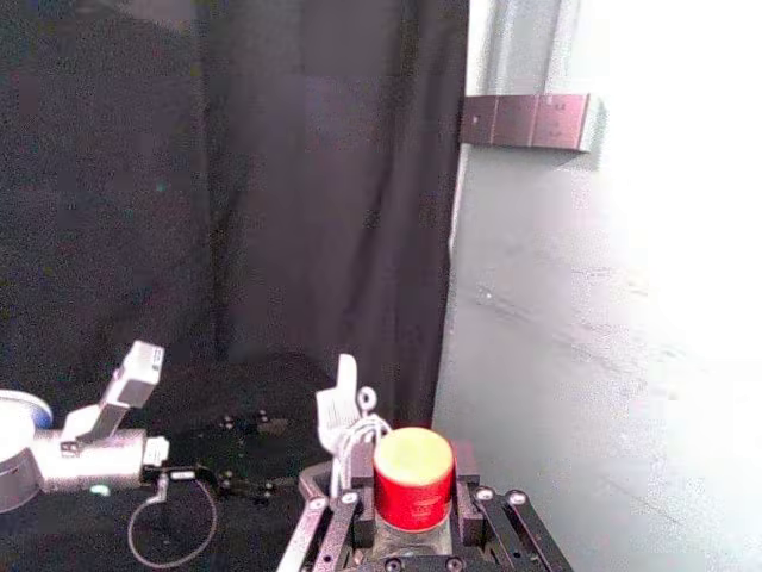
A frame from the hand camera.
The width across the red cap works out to 3 cm.
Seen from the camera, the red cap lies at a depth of 16 cm.
